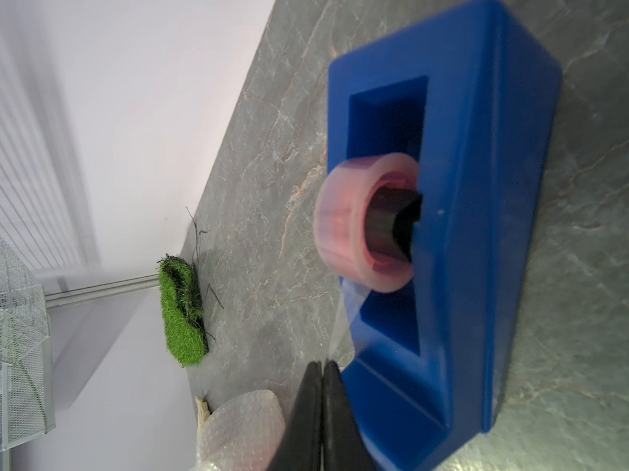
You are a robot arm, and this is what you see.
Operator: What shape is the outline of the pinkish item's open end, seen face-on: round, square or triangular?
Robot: Round
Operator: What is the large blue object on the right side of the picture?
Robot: A tape dispenser
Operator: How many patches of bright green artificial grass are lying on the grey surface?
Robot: There is one patch of green artificial grass on the grey surface.
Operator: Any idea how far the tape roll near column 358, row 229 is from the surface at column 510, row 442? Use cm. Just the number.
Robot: 12.7
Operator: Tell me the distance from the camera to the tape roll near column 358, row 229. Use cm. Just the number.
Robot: 8.3
